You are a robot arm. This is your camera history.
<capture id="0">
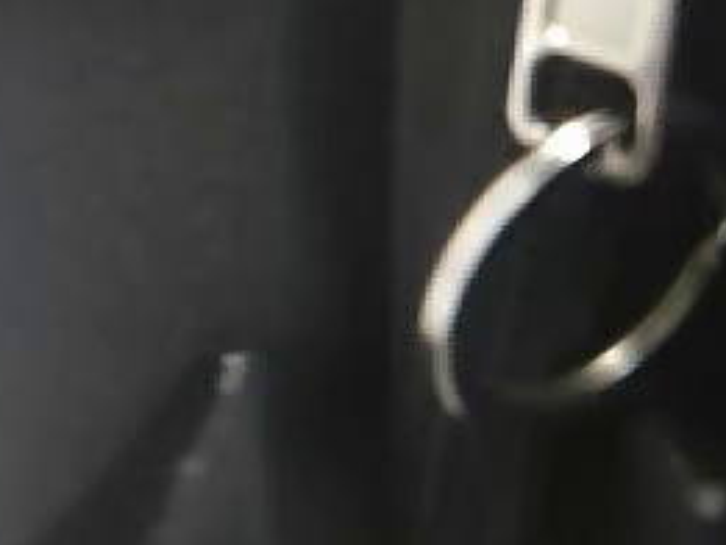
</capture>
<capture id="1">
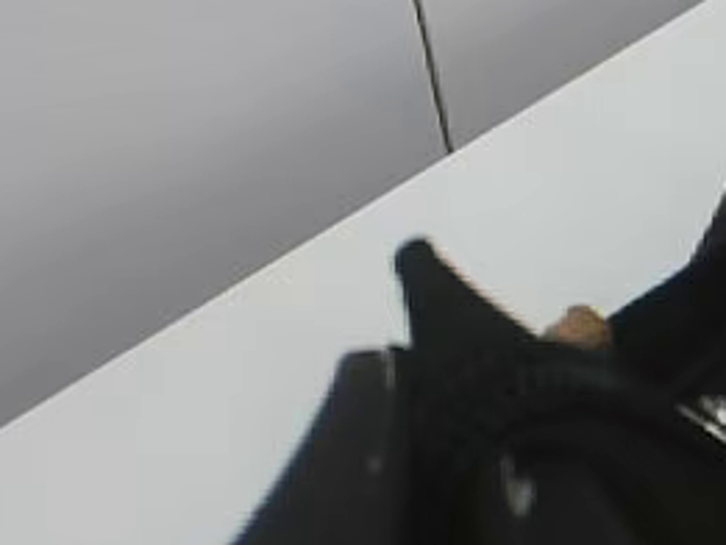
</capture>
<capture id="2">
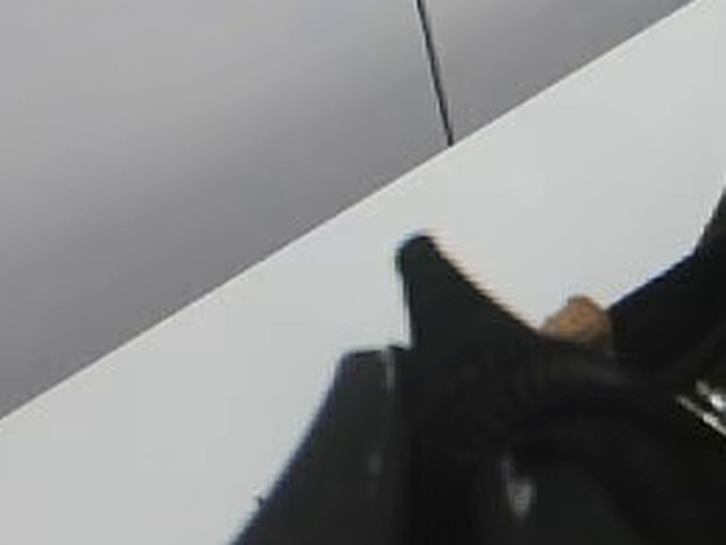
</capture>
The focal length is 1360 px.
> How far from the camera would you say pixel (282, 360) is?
approx. 52.9 cm
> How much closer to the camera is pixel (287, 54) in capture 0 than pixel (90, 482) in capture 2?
38.7 cm
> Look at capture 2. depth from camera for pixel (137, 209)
approx. 67.0 cm
